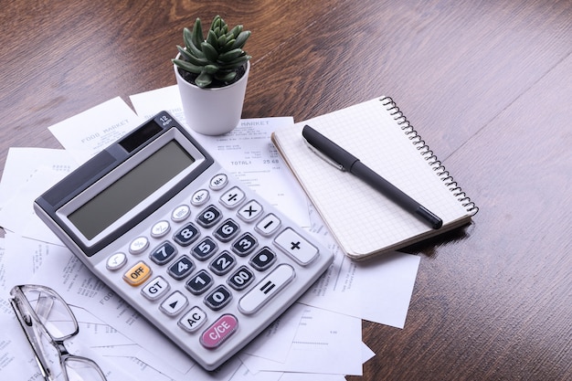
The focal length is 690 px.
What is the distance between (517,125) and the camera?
982mm

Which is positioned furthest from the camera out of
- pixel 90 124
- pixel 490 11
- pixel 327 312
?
pixel 490 11

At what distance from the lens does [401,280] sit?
0.83m

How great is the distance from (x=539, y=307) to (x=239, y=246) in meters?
0.36

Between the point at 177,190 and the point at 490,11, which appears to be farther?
the point at 490,11

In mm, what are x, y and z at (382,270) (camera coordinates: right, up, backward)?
(117, -98, -835)

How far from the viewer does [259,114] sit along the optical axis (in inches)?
38.5

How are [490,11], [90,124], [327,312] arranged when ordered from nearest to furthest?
[327,312], [90,124], [490,11]

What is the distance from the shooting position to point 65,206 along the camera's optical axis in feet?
2.59

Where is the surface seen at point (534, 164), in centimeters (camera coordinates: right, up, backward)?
(34, 4, -95)

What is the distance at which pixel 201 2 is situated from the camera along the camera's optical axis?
107cm

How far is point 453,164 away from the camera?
939mm

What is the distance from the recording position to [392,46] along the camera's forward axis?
1058mm

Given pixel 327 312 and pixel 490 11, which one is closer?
pixel 327 312

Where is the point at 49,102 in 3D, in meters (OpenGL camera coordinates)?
(-0.33, 0.12, -0.95)

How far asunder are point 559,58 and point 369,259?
487 mm

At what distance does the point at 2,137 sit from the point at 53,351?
0.32m

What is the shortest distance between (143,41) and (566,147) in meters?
0.63

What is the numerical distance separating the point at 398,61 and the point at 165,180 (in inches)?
16.4

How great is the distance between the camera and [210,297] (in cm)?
76

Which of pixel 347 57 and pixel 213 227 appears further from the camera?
pixel 347 57

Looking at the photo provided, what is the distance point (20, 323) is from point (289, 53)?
1.75ft

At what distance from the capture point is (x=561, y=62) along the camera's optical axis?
3.48 feet
